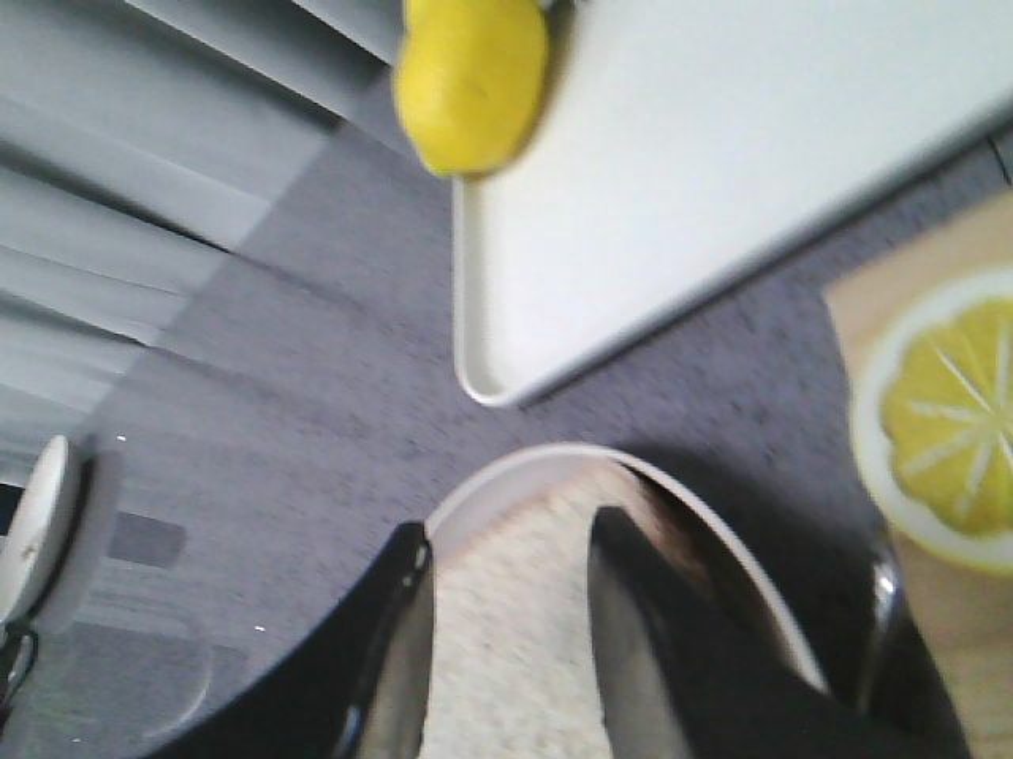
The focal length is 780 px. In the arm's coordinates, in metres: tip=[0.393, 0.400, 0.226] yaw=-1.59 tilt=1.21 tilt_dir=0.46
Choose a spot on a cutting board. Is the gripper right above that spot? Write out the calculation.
Cutting board: at (961, 607)
Spot straight below the gripper: (890, 678)
Error right in the picture ≈ 0.022 m
Error up in the picture ≈ 0.007 m
Picture right, in the arm's axes = (cos(yaw), sin(yaw)) = (cos(-1.59), sin(-1.59)) = (-0.019, -1.000)
Picture up, in the arm's axes = (-sin(yaw), cos(yaw)) = (1.000, -0.019)
Move = error right * picture right + error up * picture up = 0.022 * (-0.019, -1.000) + 0.007 * (1.000, -0.019) = (0.007, -0.022) m
New position = tip + move = (0.393, 0.400) + (0.007, -0.022) = (0.400, 0.378) m
Length of the move = sqrt(0.007^2 + (-0.022)^2) = 0.023 m
Lined up (within 0.02 m)? 0.023 >= 0.02, so no
